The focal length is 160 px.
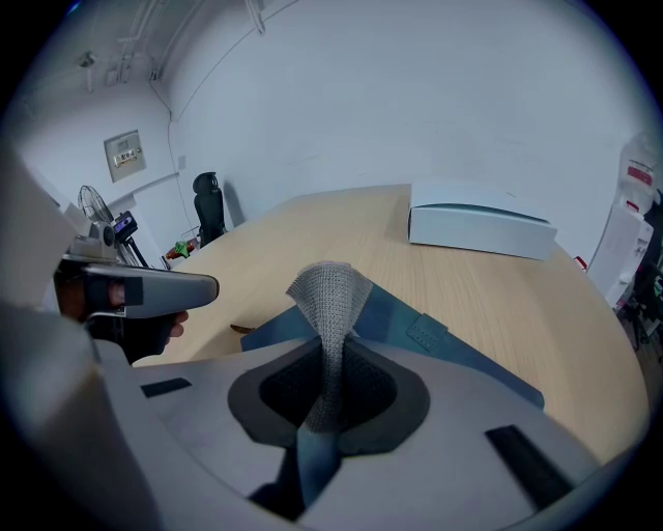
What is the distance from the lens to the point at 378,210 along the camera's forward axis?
1.378 feet

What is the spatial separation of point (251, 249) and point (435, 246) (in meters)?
0.40

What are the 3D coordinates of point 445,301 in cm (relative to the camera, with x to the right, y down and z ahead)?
(11.9, 4.4, 14.0)

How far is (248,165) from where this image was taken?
1.08 metres

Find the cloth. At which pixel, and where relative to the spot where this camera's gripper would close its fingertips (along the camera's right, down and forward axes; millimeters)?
(328,292), offset (5, -31, -5)

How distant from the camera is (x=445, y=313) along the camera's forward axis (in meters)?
0.13

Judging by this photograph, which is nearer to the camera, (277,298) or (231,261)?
(277,298)

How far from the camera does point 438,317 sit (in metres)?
0.13

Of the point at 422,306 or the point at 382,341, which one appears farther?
the point at 422,306

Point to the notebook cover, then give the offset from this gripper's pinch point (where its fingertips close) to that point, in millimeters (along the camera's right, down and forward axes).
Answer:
(439, 339), offset (84, 5, -14)

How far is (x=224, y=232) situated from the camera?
1.38 m

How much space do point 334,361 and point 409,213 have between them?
214mm

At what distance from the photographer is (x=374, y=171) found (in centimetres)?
76.0

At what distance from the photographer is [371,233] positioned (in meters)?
0.30

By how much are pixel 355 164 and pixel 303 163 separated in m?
0.35

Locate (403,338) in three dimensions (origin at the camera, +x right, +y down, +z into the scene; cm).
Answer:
(5.3, 5.9, 10.2)

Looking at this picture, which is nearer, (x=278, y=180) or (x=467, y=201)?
(x=467, y=201)

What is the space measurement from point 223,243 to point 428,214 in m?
0.59

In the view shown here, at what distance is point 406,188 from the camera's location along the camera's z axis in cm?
61.6

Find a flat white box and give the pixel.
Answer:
(482,228)
